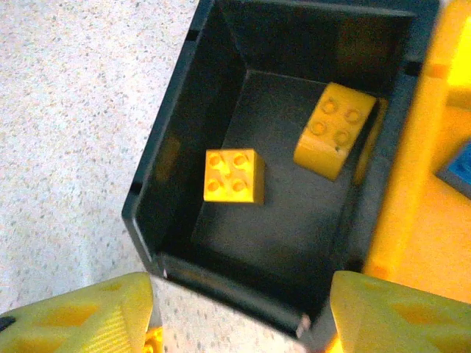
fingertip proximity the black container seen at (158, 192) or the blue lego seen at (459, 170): the black container
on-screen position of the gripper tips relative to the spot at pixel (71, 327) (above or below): above
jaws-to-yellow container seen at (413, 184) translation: right: 71 mm / up: 19 mm / forward: 36 mm
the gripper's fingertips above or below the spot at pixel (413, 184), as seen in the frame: below
